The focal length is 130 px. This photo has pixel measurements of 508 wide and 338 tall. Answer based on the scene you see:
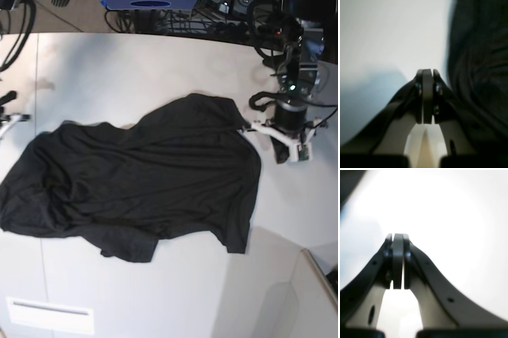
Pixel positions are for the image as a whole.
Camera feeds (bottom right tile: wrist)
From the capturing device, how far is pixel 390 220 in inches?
7.31

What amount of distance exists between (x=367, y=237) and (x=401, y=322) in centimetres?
15.0

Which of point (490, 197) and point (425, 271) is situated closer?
point (425, 271)

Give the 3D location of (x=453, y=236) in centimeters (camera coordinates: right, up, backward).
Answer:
(4.8, 3.1, -23.2)

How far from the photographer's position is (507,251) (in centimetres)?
28.4

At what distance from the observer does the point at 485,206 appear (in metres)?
0.254

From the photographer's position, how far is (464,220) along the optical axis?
0.237m

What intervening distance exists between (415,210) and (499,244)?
0.178 meters

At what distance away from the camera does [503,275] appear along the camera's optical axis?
0.285 meters

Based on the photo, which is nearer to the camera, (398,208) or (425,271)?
(425,271)

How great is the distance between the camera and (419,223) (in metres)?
0.206

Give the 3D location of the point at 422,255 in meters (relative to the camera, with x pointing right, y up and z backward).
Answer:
(-0.002, -0.001, -0.089)

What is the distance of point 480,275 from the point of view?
26.3cm

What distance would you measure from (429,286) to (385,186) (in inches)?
6.67

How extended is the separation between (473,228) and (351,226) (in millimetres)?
203

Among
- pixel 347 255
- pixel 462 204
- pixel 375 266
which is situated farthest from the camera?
pixel 462 204

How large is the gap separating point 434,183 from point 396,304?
20.4cm

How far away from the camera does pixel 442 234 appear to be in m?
0.224

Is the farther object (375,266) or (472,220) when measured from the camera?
(472,220)

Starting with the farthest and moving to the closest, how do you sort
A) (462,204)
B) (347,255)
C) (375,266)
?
(462,204) > (347,255) > (375,266)

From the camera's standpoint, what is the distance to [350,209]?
0.163 meters

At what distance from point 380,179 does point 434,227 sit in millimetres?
109

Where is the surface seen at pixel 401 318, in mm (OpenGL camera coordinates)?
(-38, -107, -209)
